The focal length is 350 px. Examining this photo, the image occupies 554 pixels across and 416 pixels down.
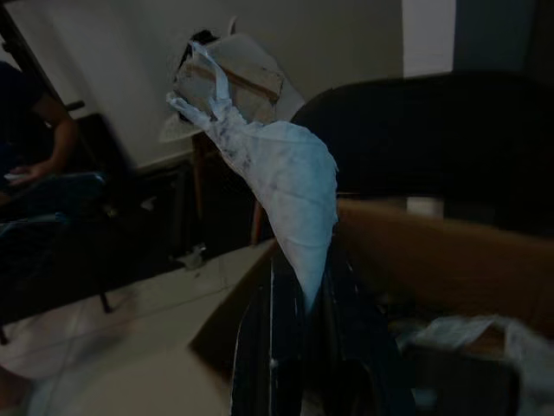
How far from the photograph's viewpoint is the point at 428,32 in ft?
1.86

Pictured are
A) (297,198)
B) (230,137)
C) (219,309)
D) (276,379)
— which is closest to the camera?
(276,379)

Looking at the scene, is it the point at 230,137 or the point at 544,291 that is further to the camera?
the point at 544,291

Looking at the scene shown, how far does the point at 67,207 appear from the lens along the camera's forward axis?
202 millimetres

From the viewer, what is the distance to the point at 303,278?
80mm

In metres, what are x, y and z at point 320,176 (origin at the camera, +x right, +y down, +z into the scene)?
(0.011, -0.006, 0.086)

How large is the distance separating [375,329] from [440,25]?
598 millimetres

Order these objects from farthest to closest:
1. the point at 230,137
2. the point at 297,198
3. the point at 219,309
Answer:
1. the point at 219,309
2. the point at 230,137
3. the point at 297,198

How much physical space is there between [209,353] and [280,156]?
0.35 m

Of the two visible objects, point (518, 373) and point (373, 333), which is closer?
point (373, 333)

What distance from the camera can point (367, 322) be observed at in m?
0.07

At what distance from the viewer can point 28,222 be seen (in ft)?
0.58

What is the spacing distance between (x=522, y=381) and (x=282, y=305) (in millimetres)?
314

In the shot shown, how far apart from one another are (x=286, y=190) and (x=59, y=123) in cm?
143.6

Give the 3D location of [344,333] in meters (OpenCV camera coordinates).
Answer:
(0.013, 0.025, 0.067)

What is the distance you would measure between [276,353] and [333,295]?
18 mm

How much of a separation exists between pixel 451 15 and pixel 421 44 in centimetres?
8.4

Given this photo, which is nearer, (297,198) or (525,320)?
(297,198)

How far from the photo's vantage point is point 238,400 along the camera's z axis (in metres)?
0.06

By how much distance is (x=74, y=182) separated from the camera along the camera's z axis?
0.20 meters

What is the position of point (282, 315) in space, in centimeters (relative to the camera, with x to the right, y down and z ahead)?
(0.1, 2.3, 7.1)

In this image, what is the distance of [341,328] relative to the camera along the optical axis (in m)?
0.07

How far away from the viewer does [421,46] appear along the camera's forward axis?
1.949ft
